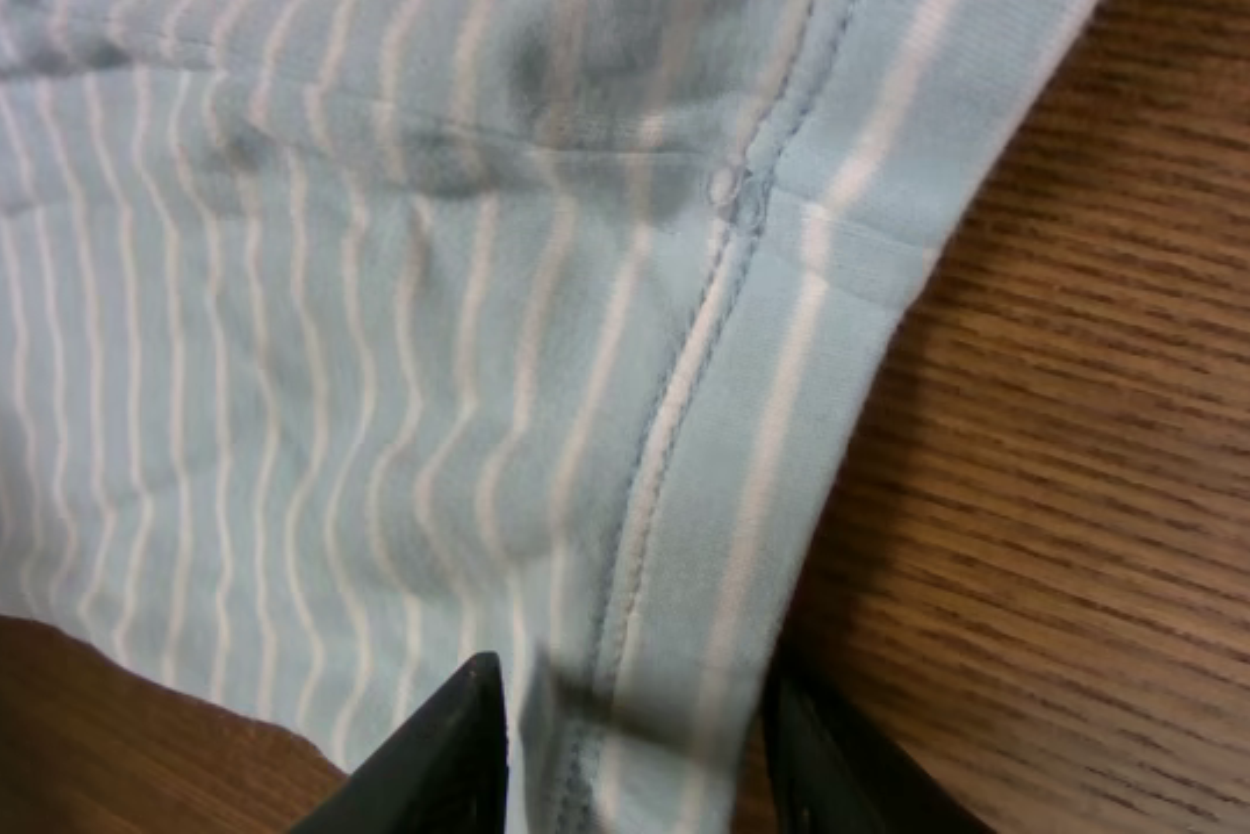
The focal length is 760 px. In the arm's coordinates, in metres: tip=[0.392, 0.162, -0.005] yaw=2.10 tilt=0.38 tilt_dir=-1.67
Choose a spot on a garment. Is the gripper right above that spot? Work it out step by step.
Garment: pixel (421, 279)
Going straight down, the gripper lands at: (654, 688)
Offset right in the image ≈ -0.034 m
Offset up in the image ≈ 0.050 m
Image right, in the arm's axes = (cos(yaw), sin(yaw)) = (cos(2.10), sin(2.10)) = (-0.505, 0.863)
Image up, in the arm's axes = (-sin(yaw), cos(yaw)) = (-0.863, -0.505)
Move = offset right * image right + offset up * image up = -0.034 * (-0.505, 0.863) + 0.050 * (-0.863, -0.505) = (-0.026, -0.055) m
Goal = tip + move = (0.392, 0.162) + (-0.026, -0.055) = (0.366, 0.107) m
Length of the move = sqrt((-0.026)^2 + (-0.055)^2) = 0.061 m
Lined up (within 0.02 m)? 0.061 >= 0.02, so no
